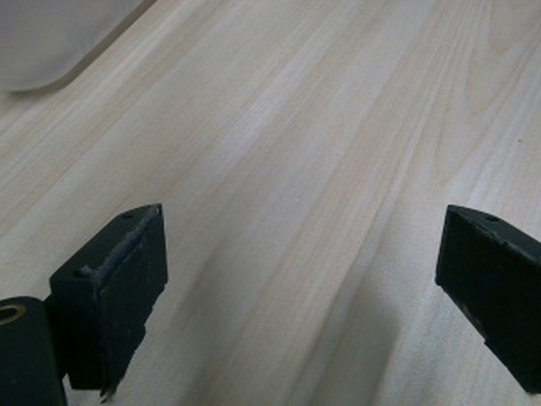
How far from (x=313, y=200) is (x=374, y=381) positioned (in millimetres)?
61

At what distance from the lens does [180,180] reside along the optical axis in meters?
0.134

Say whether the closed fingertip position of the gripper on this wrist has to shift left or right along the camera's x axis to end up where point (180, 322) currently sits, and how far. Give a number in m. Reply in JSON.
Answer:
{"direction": "left", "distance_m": 0.038}

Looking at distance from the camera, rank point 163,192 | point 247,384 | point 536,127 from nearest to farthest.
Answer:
1. point 247,384
2. point 163,192
3. point 536,127

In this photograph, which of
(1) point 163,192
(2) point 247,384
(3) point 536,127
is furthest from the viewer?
(3) point 536,127

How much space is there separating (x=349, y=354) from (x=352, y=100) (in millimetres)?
99

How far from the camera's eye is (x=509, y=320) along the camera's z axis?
73mm

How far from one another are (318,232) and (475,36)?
0.131m

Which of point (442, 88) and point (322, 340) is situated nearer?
point (322, 340)

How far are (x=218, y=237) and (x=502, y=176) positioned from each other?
0.365ft

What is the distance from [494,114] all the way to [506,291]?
0.110m

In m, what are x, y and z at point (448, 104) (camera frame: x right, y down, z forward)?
(0.076, -0.042, 0.156)

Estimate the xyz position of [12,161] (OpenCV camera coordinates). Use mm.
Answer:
(-95, -15, 134)

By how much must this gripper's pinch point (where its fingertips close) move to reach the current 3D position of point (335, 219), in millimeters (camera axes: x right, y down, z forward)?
(13, -2, 17)

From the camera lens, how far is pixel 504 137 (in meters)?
0.150

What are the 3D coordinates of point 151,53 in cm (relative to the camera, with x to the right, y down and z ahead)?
(-5.2, -6.5, 16.0)

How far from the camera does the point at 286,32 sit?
16.9 cm

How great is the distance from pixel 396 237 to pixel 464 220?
1.78 inches

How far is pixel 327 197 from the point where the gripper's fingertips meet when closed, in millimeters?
25

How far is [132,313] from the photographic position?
72 millimetres

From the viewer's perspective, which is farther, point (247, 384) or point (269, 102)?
point (269, 102)

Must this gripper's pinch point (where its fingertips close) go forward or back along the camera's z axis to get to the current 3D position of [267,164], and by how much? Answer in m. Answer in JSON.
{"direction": "forward", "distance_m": 0.025}

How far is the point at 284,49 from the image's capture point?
16.5 cm

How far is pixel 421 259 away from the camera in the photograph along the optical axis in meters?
0.126

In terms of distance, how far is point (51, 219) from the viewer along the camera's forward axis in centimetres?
12.5

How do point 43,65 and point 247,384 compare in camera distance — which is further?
point 43,65

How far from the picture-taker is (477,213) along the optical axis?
0.283ft
